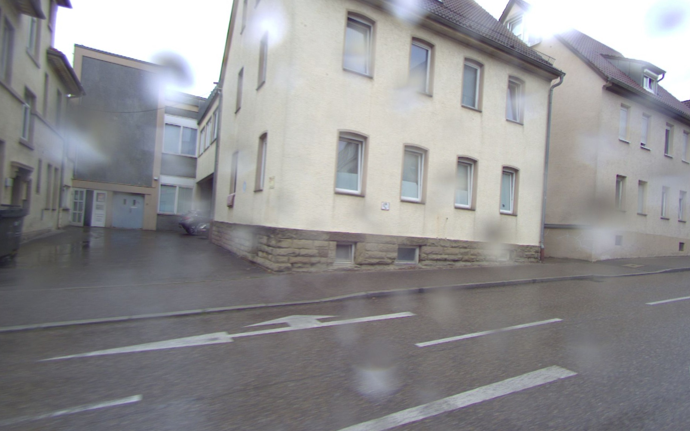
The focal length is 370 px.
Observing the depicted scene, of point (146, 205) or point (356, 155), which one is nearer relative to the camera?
point (356, 155)

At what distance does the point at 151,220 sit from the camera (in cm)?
2354

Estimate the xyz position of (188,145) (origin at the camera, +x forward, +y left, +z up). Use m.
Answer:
(24.61, 10.36, 4.42)

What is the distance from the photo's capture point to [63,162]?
64.3 feet

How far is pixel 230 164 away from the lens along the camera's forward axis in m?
14.4

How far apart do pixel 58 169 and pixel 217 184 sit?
9220 mm

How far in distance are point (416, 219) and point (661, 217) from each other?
51.5 feet

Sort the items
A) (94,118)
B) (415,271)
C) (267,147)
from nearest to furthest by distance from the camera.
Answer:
(267,147)
(415,271)
(94,118)

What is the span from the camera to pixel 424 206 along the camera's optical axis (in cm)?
1098

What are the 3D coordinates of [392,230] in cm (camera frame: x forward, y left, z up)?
(1041, -135, -40)

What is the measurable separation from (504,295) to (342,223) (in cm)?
693

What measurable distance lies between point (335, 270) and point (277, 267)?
57.8 inches

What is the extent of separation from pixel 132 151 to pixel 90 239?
5578 millimetres

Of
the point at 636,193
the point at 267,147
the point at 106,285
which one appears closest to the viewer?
the point at 106,285

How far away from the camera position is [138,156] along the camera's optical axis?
76.0 ft

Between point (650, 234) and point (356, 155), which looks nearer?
point (356, 155)

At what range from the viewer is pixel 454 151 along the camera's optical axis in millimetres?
11473

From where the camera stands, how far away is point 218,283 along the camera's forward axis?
295 inches

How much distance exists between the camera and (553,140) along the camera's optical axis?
1685 centimetres

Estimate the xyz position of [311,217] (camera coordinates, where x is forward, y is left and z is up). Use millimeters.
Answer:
(9249, 843, -49)

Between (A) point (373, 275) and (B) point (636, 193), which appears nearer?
(A) point (373, 275)

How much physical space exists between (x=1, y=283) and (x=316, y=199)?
6.22 meters

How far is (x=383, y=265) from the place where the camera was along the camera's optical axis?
10196mm
